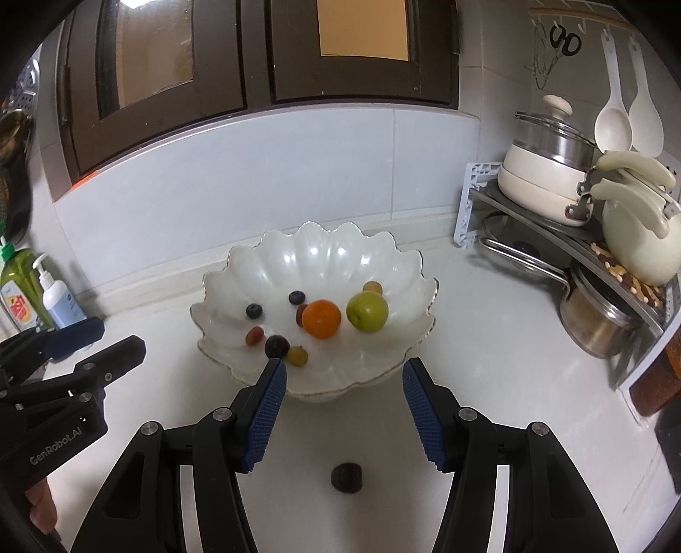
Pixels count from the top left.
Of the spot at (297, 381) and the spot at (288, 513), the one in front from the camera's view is the spot at (288, 513).
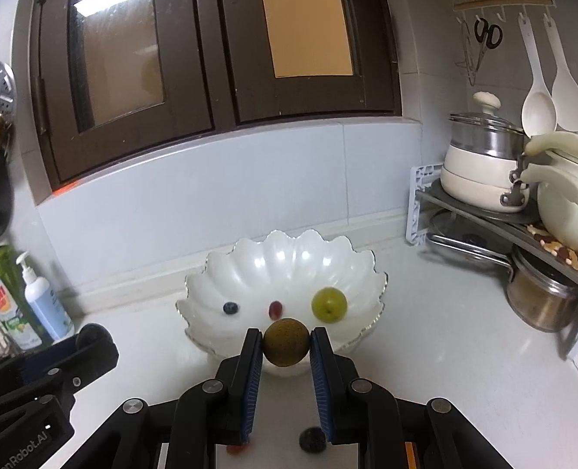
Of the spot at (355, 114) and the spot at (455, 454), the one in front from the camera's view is the spot at (455, 454).
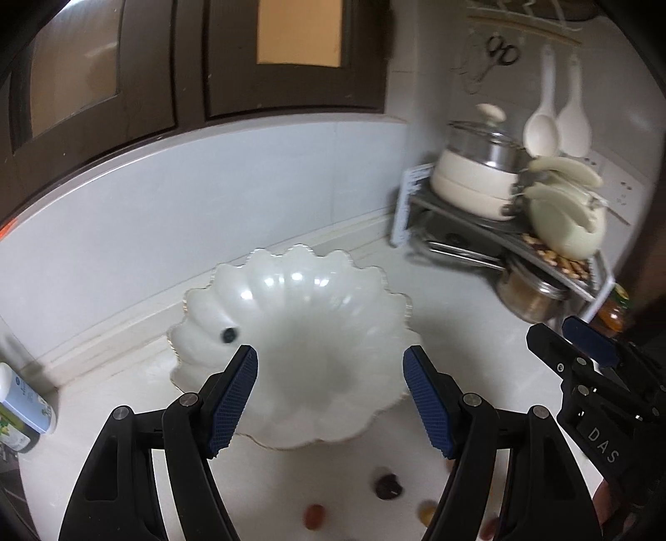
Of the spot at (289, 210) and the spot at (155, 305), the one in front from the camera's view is the spot at (155, 305).
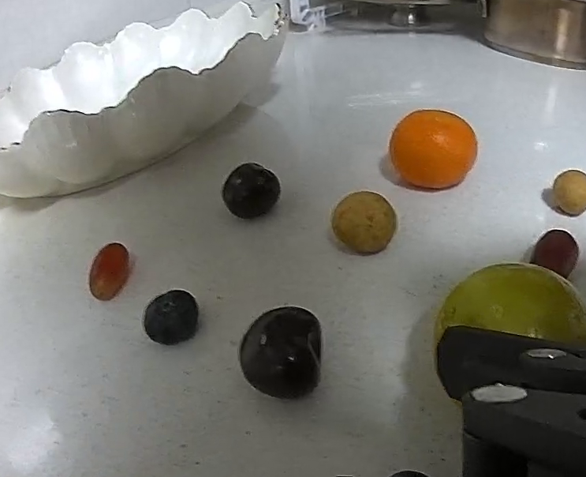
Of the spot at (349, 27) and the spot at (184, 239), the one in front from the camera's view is the spot at (184, 239).
